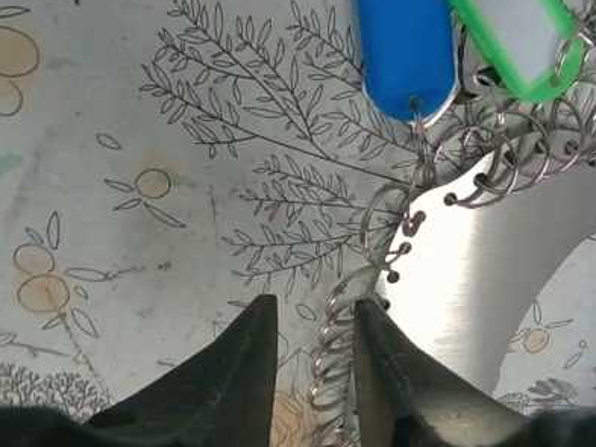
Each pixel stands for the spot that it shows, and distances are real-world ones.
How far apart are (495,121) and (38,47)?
4.49 inches

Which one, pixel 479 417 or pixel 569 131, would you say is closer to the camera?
pixel 479 417

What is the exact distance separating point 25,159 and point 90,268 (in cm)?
3.2

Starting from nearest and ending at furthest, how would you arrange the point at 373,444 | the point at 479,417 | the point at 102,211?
the point at 479,417 → the point at 373,444 → the point at 102,211

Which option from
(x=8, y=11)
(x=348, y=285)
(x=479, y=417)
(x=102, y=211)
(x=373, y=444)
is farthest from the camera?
(x=348, y=285)

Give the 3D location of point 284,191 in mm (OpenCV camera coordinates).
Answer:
(-3, -8, 156)

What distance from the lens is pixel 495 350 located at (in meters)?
0.190

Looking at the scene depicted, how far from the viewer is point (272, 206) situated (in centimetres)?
15.7

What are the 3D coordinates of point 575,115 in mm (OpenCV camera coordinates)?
(77, -30, 163)

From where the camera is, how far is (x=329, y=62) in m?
0.146

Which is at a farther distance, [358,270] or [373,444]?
[358,270]

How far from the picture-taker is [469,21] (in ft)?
0.459

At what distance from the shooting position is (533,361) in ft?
0.638

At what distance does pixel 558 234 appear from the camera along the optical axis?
0.177 metres

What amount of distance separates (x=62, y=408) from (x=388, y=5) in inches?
5.48

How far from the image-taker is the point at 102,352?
16.5 cm

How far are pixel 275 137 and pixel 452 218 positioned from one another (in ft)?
0.186

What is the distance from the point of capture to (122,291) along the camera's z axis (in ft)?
0.522

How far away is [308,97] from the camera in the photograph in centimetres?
14.8

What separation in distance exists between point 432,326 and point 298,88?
0.084 metres

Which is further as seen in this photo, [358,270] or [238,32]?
[358,270]

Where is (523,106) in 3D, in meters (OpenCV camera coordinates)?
(0.061, -0.032, 0.159)

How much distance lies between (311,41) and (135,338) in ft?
0.302
